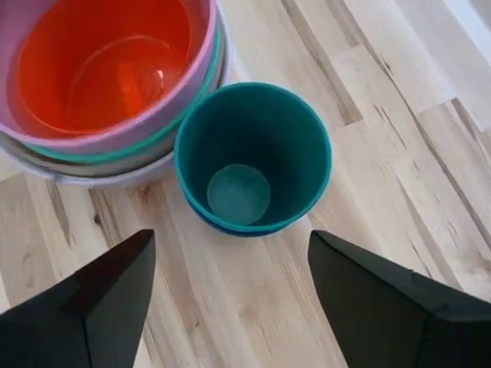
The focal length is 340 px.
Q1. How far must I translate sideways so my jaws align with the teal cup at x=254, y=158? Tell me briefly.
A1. For the teal cup at x=254, y=158: 30 mm right.

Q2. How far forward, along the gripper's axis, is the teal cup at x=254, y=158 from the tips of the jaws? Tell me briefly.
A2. Still 169 mm.

